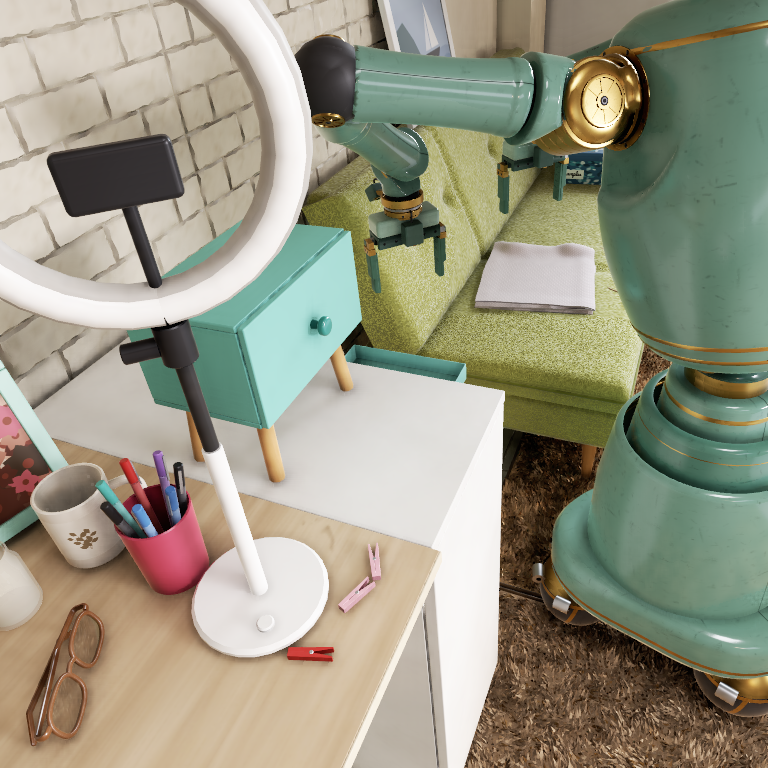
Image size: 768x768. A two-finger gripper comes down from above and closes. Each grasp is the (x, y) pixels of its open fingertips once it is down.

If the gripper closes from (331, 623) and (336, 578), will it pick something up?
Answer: No

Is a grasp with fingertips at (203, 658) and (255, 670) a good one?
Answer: No

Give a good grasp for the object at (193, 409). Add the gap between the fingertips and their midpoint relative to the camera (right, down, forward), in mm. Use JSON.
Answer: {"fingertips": [[172, 403], [216, 390]], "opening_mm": 35, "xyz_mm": [-152, 11, 519]}

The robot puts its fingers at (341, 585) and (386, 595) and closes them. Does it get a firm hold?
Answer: Yes

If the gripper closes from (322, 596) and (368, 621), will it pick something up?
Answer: No

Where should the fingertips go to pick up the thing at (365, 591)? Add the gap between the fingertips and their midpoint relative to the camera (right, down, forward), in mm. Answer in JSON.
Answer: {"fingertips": [[355, 580], [384, 588]], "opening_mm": 33, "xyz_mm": [-15, 211, 680]}

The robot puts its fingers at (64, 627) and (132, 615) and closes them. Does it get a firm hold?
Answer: No

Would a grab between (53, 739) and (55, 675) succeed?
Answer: No

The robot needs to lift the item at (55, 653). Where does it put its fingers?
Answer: [[40, 673], [101, 669]]

